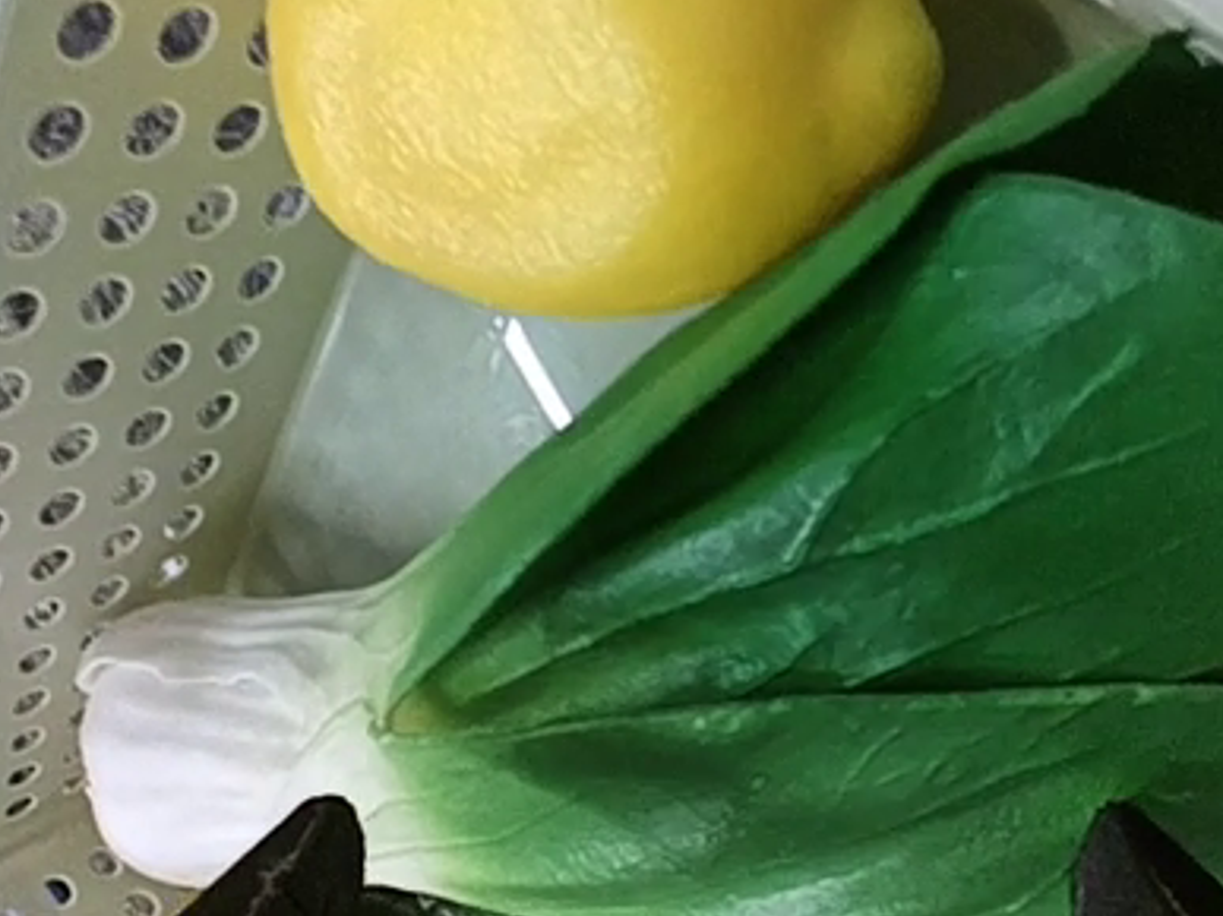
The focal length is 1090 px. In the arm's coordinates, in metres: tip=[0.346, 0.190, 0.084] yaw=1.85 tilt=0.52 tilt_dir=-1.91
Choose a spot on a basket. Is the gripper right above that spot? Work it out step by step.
Basket: at (181, 396)
Going straight down, the gripper lands at: (752, 828)
Error right in the picture ≈ -0.120 m
Error up in the picture ≈ 0.026 m
Picture right, in the arm's axes = (cos(yaw), sin(yaw)) = (cos(1.85), sin(1.85)) = (-0.276, 0.961)
Picture up, in the arm's axes = (-sin(yaw), cos(yaw)) = (-0.961, -0.276)
Move = error right × picture right + error up × picture up = -0.120 × (-0.276, 0.961) + 0.026 × (-0.961, -0.276) = (0.008, -0.122) m
Target = tip + move = (0.346, 0.190) + (0.008, -0.122) = (0.354, 0.068) m
Length of the move = √(0.008² + (-0.122)²) = 0.122 m
Lined up (within 0.02 m)? 0.122 ≥ 0.02, so no
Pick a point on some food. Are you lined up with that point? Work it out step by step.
Food: at (993, 529)
Going straight down, the gripper lands at: (752, 828)
Error right in the picture ≈ 0.021 m
Error up in the picture ≈ 0.033 m
Picture right, in the arm's axes = (cos(yaw), sin(yaw)) = (cos(1.85), sin(1.85)) = (-0.276, 0.961)
Picture up, in the arm's axes = (-sin(yaw), cos(yaw)) = (-0.961, -0.276)
Move = error right × picture right + error up × picture up = 0.021 × (-0.276, 0.961) + 0.033 × (-0.961, -0.276) = (-0.038, 0.011) m
Target = tip + move = (0.346, 0.190) + (-0.038, 0.011) = (0.308, 0.201) m
Length of the move = √((-0.038)² + 0.011²) = 0.040 m
Lined up (within 0.02 m)? 0.040 ≥ 0.02, so no
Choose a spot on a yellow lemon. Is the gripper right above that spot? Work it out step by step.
Yellow lemon: at (602, 39)
Going straight down, the gripper lands at: (752, 828)
Error right in the picture ≈ -0.015 m
Error up in the picture ≈ 0.076 m
Picture right, in the arm's axes = (cos(yaw), sin(yaw)) = (cos(1.85), sin(1.85)) = (-0.276, 0.961)
Picture up, in the arm's axes = (-sin(yaw), cos(yaw)) = (-0.961, -0.276)
Move = error right × picture right + error up × picture up = -0.015 × (-0.276, 0.961) + 0.076 × (-0.961, -0.276) = (-0.069, -0.035) m
Target = tip + move = (0.346, 0.190) + (-0.069, -0.035) = (0.277, 0.155) m
Length of the move = √((-0.069)² + (-0.035)²) = 0.077 m
Lined up (within 0.02 m)? 0.077 ≥ 0.02, so no
